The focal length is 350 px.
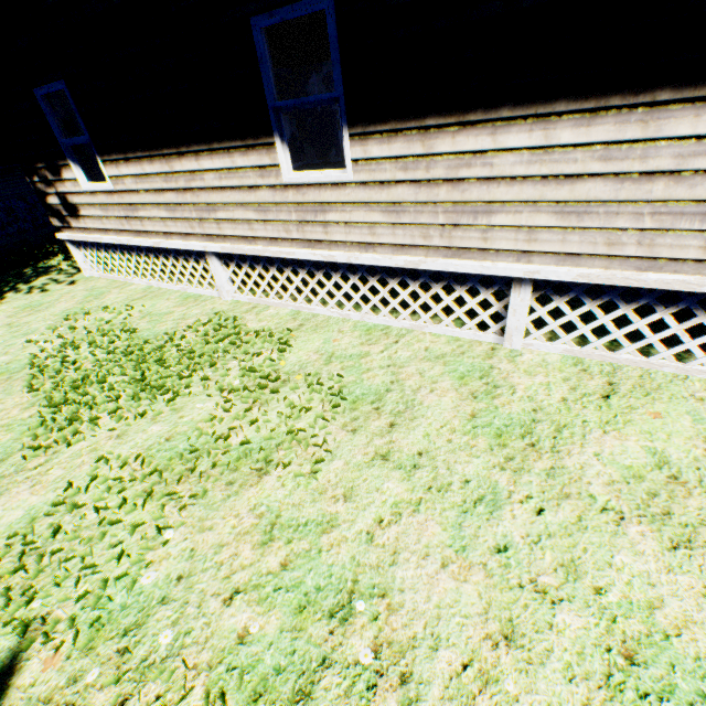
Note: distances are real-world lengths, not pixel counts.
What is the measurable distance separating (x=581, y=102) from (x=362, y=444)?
3.46m

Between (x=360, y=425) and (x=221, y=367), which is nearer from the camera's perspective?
(x=360, y=425)

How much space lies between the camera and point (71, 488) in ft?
10.7

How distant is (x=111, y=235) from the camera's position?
7.31m

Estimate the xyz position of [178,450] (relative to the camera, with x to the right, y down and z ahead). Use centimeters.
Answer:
(-179, 100, 361)

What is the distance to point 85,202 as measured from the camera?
23.4 feet

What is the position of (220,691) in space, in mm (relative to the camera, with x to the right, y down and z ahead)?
(-763, 1940, 2025)

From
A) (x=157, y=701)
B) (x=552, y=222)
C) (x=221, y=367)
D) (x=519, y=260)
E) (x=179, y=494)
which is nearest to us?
(x=157, y=701)

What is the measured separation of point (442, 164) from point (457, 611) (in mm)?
3824

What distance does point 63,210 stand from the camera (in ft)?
25.2

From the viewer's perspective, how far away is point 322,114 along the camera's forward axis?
542 inches

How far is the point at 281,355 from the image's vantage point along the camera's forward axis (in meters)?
4.82

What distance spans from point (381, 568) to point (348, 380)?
2.15 metres

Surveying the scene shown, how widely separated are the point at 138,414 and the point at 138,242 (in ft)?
13.9

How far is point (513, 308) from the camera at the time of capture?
160 inches

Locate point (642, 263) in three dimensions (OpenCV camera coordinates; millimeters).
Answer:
(2676, -831, 3262)

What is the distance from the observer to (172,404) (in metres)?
4.20

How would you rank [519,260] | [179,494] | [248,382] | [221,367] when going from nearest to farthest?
[179,494], [519,260], [248,382], [221,367]

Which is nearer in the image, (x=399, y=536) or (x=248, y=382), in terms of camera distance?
(x=399, y=536)

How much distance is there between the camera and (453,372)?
4121mm

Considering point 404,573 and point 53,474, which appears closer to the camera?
point 404,573

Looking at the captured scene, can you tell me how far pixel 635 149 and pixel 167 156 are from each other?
19.2ft

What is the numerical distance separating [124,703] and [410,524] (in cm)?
201
